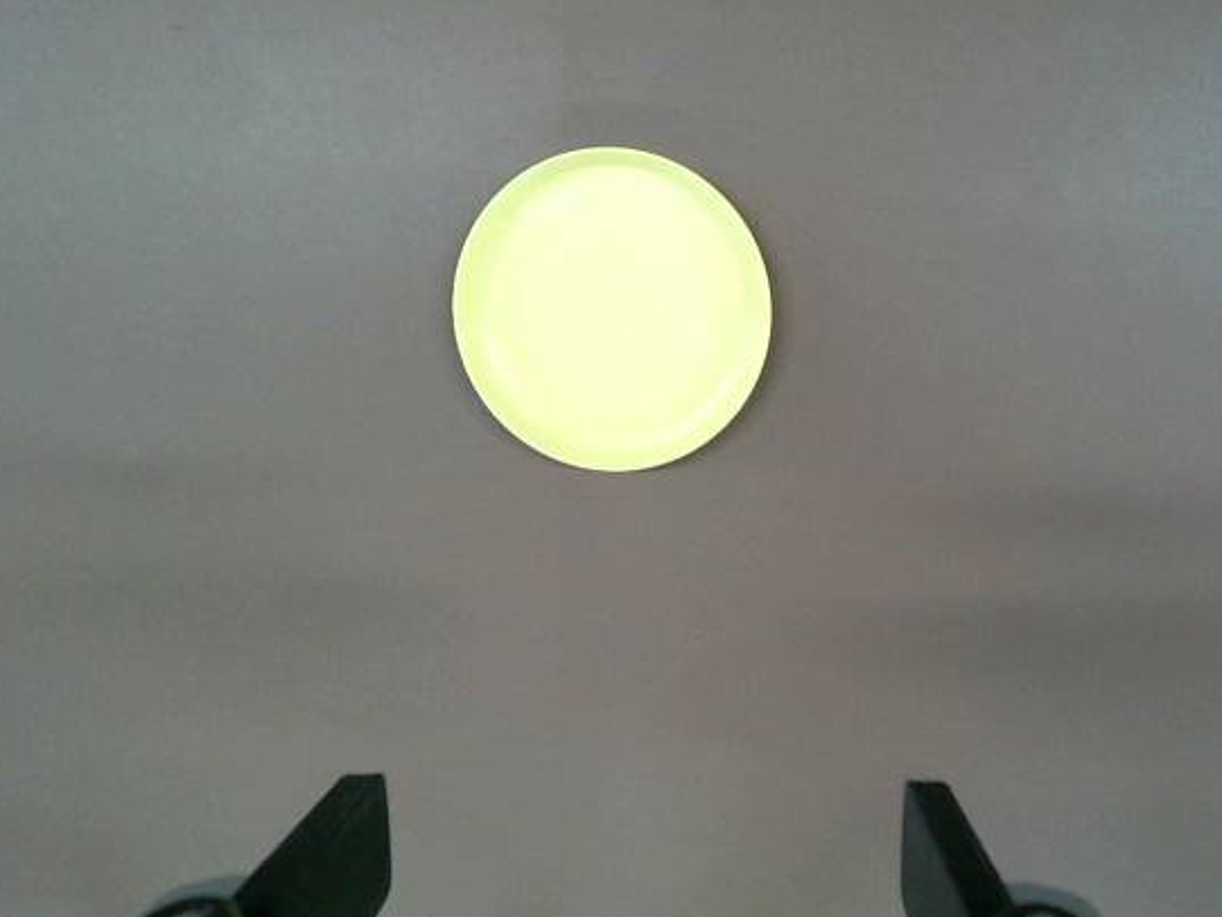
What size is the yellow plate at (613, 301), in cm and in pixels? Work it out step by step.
True span ≈ 18.4 cm
Edge pixels: (612, 147), (612, 470)
Apparent span = 470 - 147 = 323 px
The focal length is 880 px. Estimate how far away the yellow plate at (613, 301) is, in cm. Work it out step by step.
Depth = focal length × true span / apparent span = 880 × 18.4 / 323 = 50.1 cm
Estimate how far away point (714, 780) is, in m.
0.59
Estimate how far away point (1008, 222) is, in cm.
49.9
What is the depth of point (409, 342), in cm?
52.5
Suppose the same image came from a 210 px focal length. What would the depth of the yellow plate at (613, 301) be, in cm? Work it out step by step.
Depth = focal length × true span / apparent span = 210 × 18.4 / 323 = 12.0 cm
